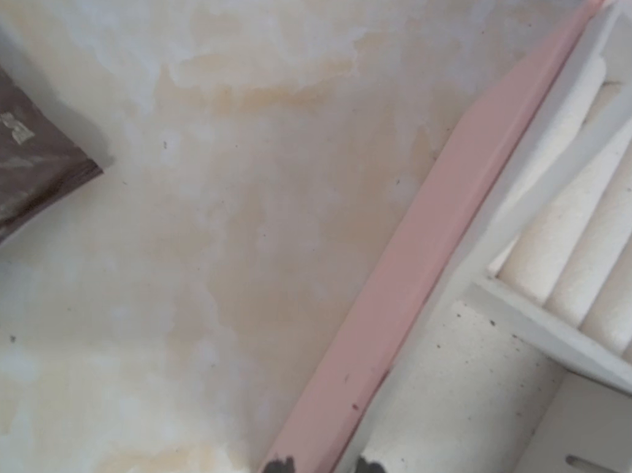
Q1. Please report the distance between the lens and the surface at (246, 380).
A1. Approx. 16.4 centimeters

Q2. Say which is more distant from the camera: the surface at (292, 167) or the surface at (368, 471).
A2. The surface at (292, 167)

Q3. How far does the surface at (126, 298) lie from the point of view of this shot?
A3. Approx. 16.2 centimeters

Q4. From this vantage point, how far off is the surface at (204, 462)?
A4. Approx. 16.3 centimeters

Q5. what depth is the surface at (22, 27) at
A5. Approx. 16.1 centimeters

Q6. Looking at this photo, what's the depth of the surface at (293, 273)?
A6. Approx. 16.6 centimeters

